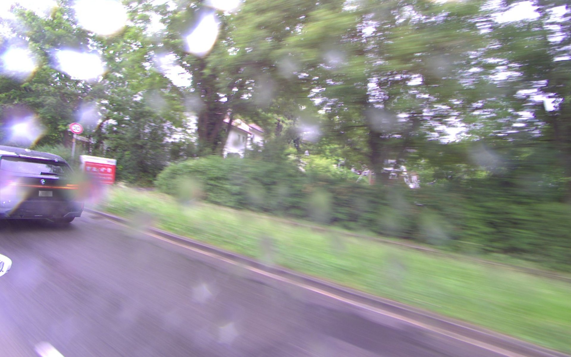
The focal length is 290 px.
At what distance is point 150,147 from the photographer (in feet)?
63.9

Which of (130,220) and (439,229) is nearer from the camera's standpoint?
(130,220)

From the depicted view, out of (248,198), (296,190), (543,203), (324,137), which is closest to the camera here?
(543,203)

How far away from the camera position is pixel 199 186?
12.0 m

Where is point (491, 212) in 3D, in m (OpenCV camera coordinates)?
(5.36, 0.65, 7.67)

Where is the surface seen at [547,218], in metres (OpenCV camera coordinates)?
(6.06, 0.72, 6.82)

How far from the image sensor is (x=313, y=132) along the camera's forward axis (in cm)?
1092

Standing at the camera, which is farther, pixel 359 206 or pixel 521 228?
pixel 359 206

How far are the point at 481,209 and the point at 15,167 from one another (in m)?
10.0

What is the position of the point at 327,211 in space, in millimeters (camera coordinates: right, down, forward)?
(1324, 777, 9611)

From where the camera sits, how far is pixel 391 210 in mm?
8466

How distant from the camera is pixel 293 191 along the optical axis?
9.87 metres

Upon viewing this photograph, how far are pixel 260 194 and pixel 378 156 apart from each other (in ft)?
14.1

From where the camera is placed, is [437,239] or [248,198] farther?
[248,198]

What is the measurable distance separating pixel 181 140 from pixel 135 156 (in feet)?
13.4

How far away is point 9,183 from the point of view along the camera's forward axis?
191 inches

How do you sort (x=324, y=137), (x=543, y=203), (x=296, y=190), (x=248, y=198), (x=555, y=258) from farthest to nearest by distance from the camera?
(x=324, y=137) > (x=248, y=198) > (x=296, y=190) > (x=543, y=203) > (x=555, y=258)

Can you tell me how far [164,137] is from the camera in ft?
66.9

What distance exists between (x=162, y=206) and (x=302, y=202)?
4.24m

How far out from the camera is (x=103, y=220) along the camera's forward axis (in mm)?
7493

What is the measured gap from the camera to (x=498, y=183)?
788 cm

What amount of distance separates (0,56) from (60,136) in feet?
16.7

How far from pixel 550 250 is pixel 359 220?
14.8 ft
